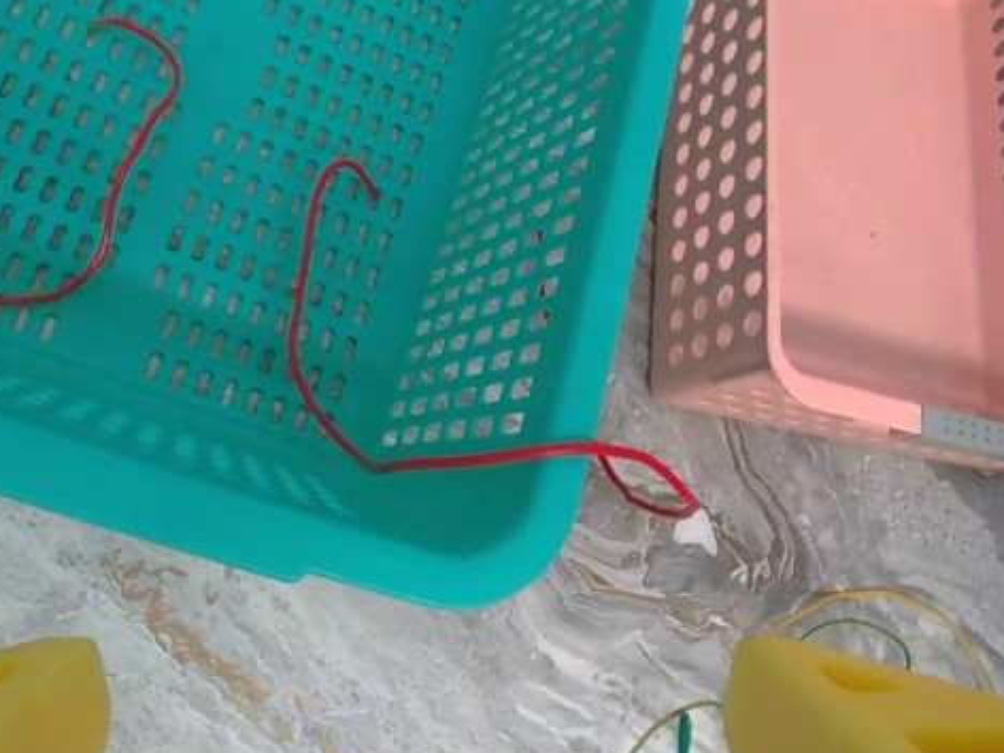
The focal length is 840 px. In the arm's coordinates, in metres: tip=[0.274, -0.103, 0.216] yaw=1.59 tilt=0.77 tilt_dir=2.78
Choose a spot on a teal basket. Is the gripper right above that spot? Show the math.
Teal basket: at (452, 24)
Going straight down, the gripper lands at: (212, 623)
Gap right in the picture ≈ 0.086 m
Gap up in the picture ≈ 0.244 m
Picture right, in the arm's axes = (cos(yaw), sin(yaw)) = (cos(1.59), sin(1.59)) = (-0.019, 1.000)
Picture up, in the arm's axes = (-sin(yaw), cos(yaw)) = (-1.000, -0.019)
Move = gap right × picture right + gap up × picture up = 0.086 × (-0.019, 1.000) + 0.244 × (-1.000, -0.019) = (-0.246, 0.081) m
New position = tip + move = (0.274, -0.103) + (-0.246, 0.081) = (0.028, -0.022) m
Distance to move = √((-0.246)² + 0.081²) = 0.259 m
Lined up (within 0.02 m)? 0.259 ≥ 0.02, so no
